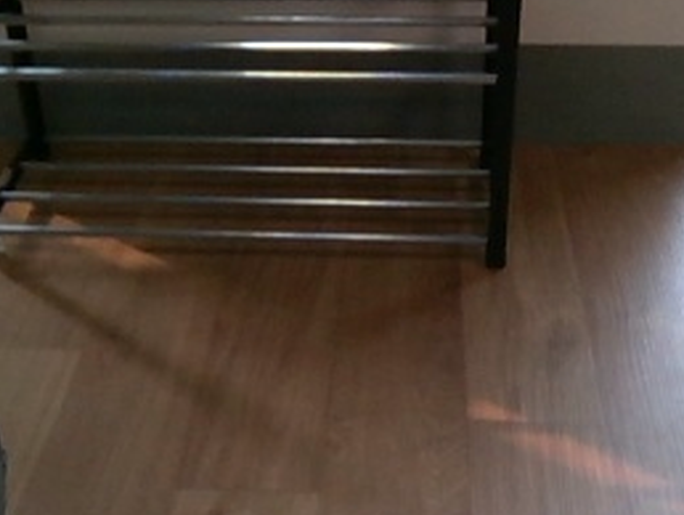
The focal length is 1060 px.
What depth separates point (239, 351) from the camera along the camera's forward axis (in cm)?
89.7

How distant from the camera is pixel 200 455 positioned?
0.808 metres

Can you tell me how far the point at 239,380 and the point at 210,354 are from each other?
4.4 cm

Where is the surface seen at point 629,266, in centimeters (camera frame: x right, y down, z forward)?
(26.7, 0.8, 97.8)

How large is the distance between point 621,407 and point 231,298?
13.93 inches

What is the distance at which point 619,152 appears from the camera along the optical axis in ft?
3.758

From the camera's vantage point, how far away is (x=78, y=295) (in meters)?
0.973

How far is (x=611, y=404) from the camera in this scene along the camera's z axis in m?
0.835

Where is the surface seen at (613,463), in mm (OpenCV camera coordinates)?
(202, 153, 787)

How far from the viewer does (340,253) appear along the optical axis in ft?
3.308

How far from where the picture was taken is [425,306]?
0.939 meters

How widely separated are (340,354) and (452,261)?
0.541 feet

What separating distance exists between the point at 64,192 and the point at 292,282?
29.6 cm

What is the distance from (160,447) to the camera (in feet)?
2.672

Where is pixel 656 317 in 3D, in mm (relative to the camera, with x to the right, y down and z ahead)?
(274, 52, 920)

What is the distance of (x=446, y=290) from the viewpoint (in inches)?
37.67

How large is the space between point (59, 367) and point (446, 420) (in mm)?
326

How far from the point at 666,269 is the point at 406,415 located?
1.006 feet
